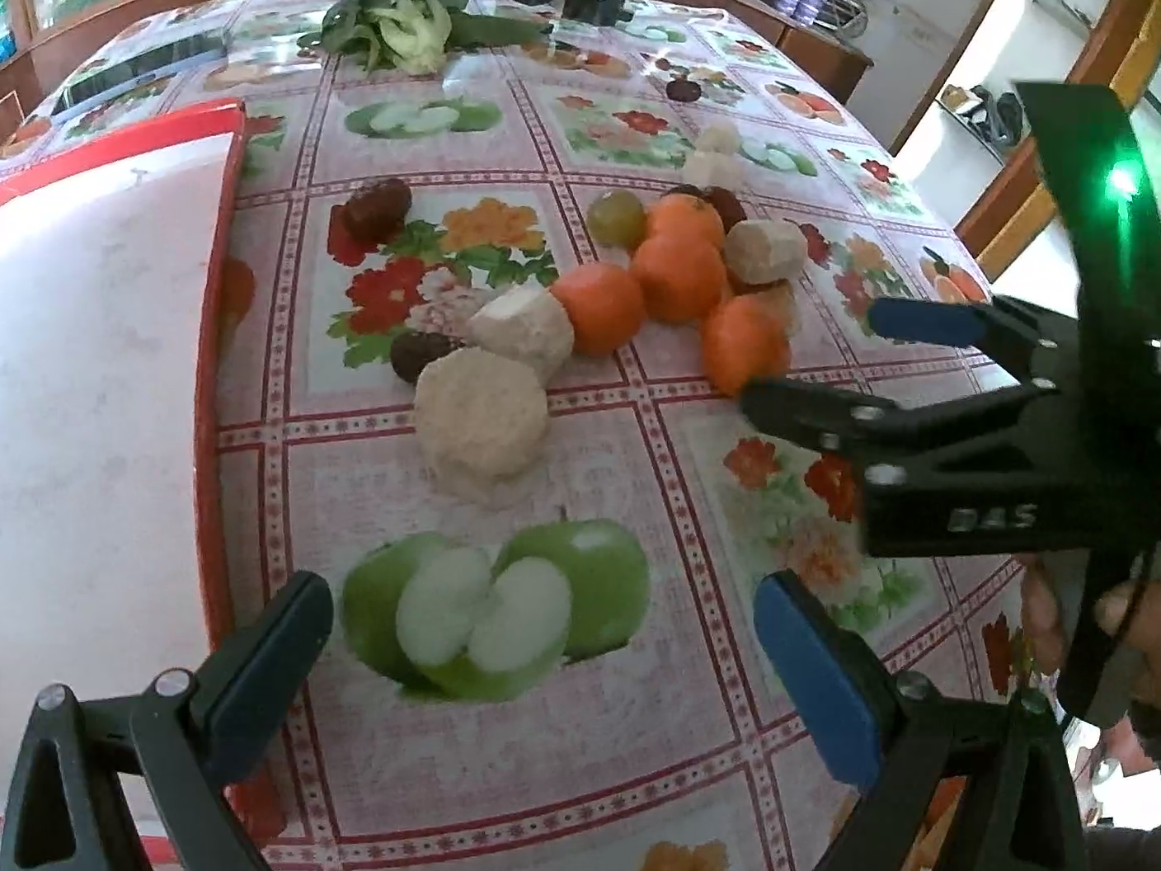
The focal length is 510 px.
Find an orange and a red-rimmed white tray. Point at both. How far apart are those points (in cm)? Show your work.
Orange: at (601, 300), depth ≈ 15.6 cm
Red-rimmed white tray: at (120, 543), depth ≈ 11.0 cm
Offset in the image plane ≈ 16.3 cm
Depth offset = 15.6 - 11.0 = 4.6 cm
Distance = √(offset in the image plane² + depth offset²) = √(16.3² + 4.6²) = 16.9 cm
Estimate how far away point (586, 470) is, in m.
0.156
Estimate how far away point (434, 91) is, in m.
0.252
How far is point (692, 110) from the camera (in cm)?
31.2
